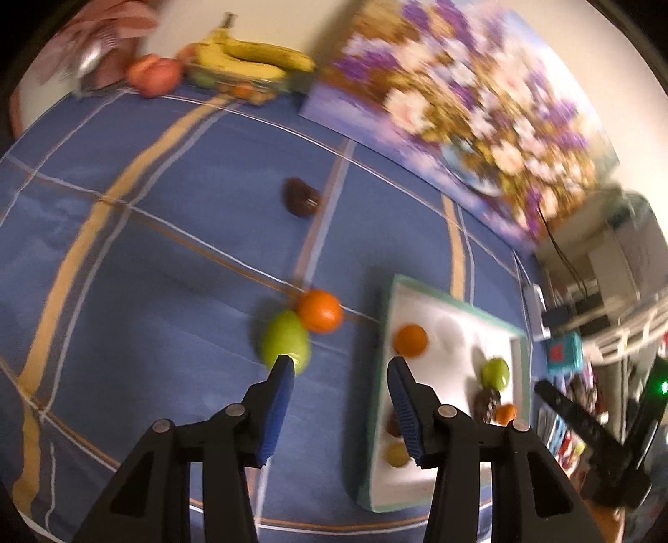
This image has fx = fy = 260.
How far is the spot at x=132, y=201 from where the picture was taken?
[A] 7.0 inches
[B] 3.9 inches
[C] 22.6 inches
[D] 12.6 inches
A
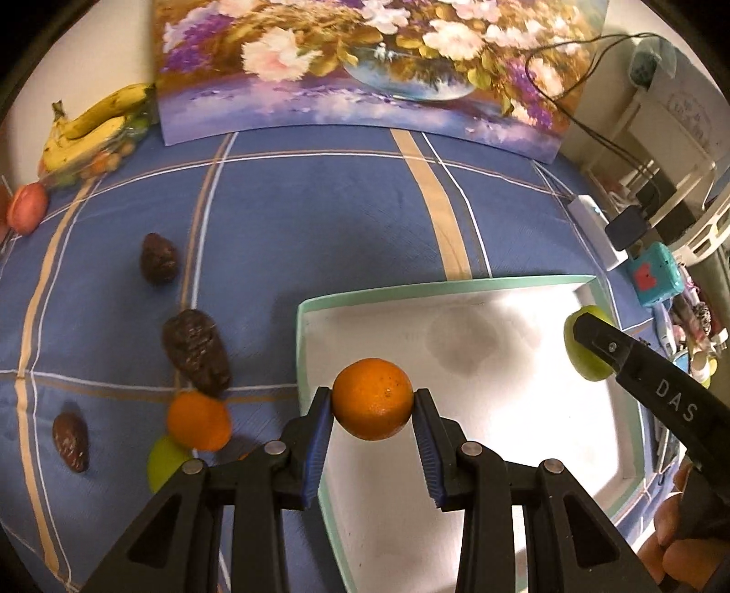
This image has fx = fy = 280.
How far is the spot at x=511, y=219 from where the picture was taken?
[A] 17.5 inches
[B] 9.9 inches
B
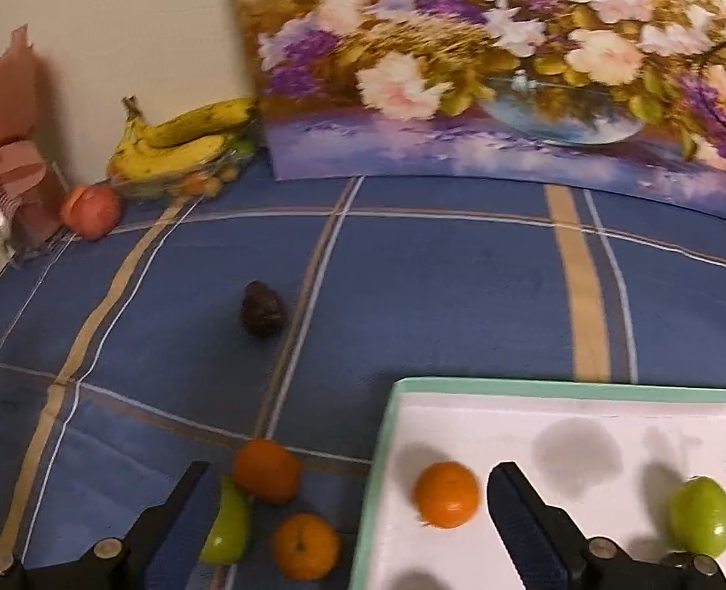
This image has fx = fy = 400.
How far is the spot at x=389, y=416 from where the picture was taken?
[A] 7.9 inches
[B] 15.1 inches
A
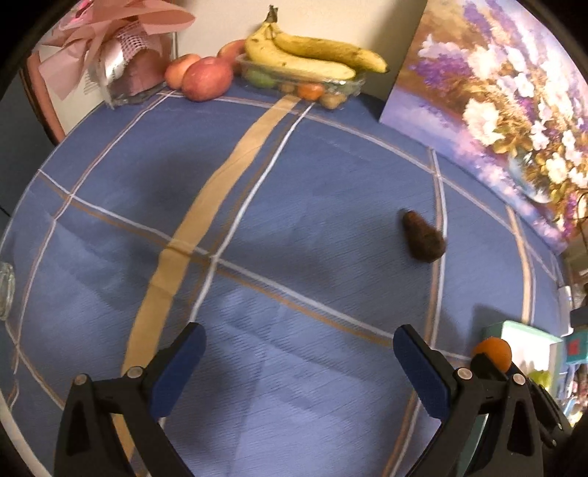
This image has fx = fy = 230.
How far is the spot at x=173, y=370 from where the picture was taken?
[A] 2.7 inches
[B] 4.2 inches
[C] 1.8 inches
A
